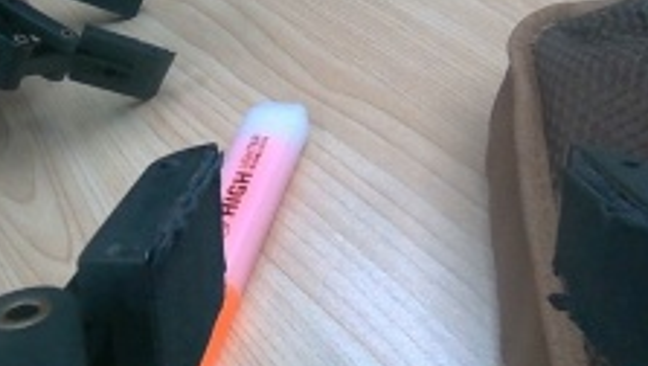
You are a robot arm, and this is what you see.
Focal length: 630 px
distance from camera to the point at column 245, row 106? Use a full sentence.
The point at column 245, row 106 lies at roughly 269 mm from the camera.
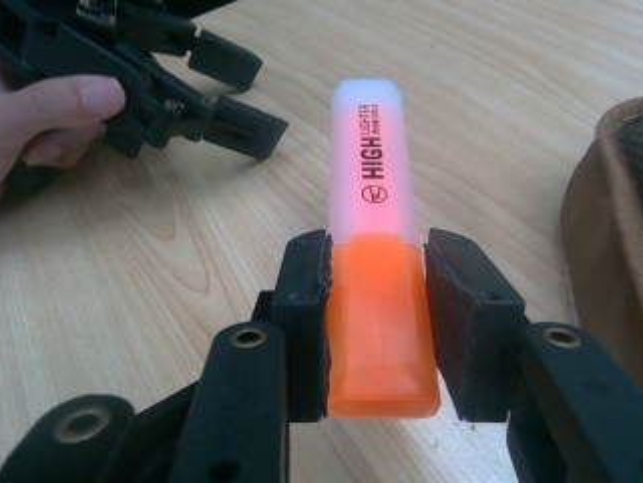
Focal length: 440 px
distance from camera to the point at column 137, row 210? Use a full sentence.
The point at column 137, row 210 lies at roughly 232 mm from the camera.
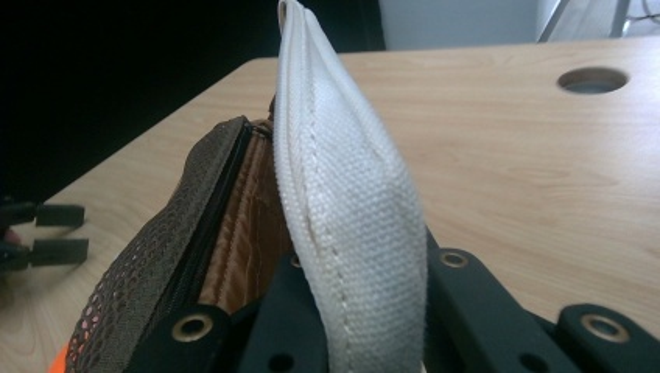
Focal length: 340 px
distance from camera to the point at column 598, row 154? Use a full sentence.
The point at column 598, row 154 lies at roughly 232 mm from the camera.
